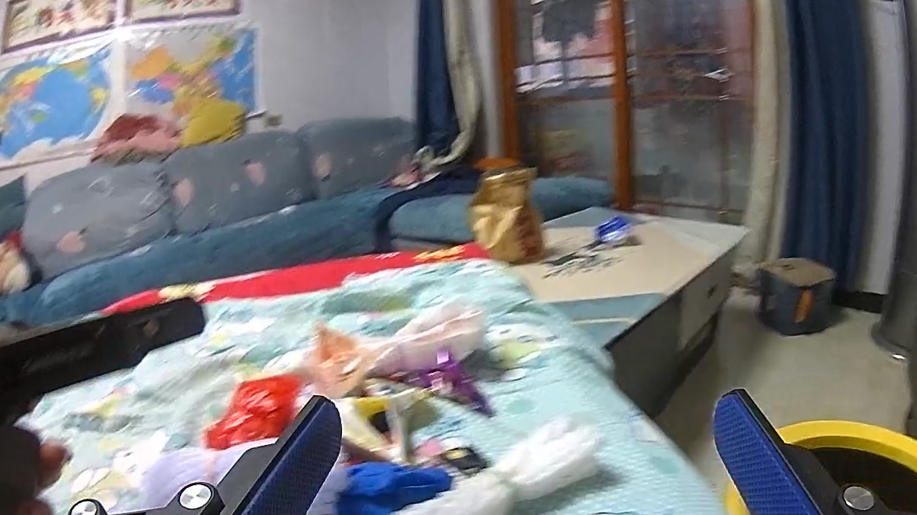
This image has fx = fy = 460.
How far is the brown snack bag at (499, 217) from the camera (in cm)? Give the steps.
Actual size ≈ 19.1 cm
Endpoints: (469, 221), (538, 212)
Size in pixels = √((538 - 469)² + (221 - 212)²) = 70 px
Depth = focal length · actual size / size in pixels = 460 · 19.1 / 70 = 125.5 cm
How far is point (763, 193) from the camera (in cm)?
179.8
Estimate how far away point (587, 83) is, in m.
2.595
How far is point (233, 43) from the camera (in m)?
2.329
